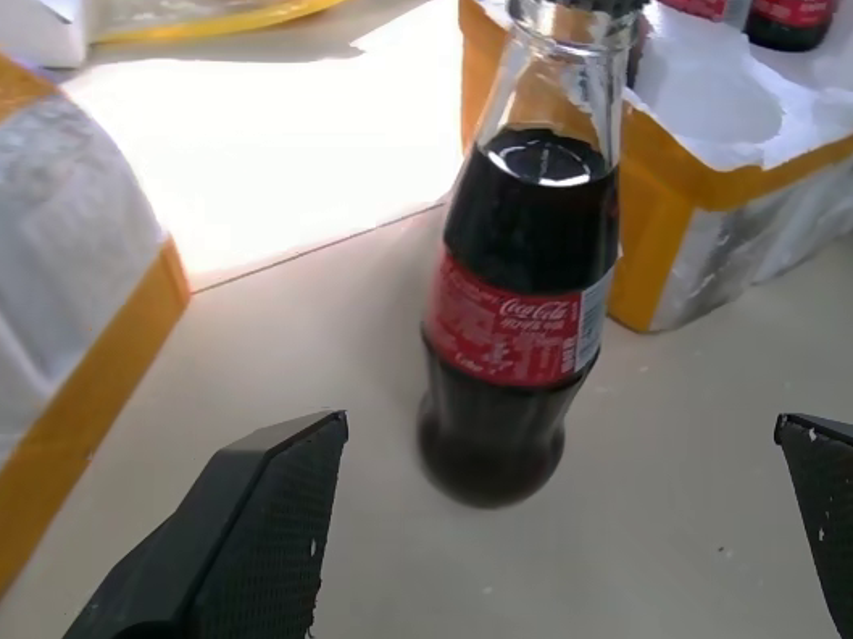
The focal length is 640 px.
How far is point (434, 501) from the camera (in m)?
0.229
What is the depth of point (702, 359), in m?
0.288
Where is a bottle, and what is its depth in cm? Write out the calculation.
Position in the image: (513, 318)
Endpoints: (445, 227), (615, 261)
Apparent size = √((615 − 445)² + (261 − 227)²) = 173 px
True size ≈ 4.6 cm
Depth = focal length × true size / apparent size = 640 × 4.6 / 173 = 17.0 cm
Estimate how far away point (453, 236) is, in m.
0.165
